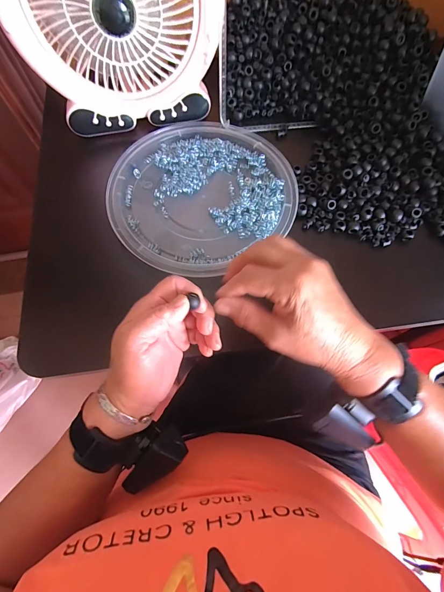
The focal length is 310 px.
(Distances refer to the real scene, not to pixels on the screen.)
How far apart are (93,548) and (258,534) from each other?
0.352ft

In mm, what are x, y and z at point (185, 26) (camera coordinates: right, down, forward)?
(-43, -318, 361)

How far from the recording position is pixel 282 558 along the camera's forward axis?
0.607 feet

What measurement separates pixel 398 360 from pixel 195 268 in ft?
0.73

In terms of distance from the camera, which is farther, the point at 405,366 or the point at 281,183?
the point at 281,183

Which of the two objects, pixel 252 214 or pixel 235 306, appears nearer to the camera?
pixel 235 306

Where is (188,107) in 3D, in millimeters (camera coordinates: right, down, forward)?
(-48, -267, 434)

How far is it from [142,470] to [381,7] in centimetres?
63.7

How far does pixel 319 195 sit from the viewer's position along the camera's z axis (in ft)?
1.29

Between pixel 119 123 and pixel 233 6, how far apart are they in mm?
223

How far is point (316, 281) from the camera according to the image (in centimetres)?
23.4

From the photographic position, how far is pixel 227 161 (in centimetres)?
42.1

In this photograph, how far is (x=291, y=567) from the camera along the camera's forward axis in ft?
0.59

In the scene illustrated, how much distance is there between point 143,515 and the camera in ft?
0.73

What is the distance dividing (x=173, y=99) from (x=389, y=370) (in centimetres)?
42.7

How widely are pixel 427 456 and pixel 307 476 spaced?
0.14 meters

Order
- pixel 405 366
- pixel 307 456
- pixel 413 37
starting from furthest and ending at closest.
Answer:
pixel 413 37 > pixel 307 456 > pixel 405 366

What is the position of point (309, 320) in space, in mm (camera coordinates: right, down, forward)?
(66, 18, 231)

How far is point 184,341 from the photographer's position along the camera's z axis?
308mm

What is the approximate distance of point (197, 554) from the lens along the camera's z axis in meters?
0.19

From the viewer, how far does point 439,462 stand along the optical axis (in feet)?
0.82

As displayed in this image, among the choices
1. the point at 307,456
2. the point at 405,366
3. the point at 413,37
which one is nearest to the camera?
the point at 405,366

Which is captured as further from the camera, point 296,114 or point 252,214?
point 296,114
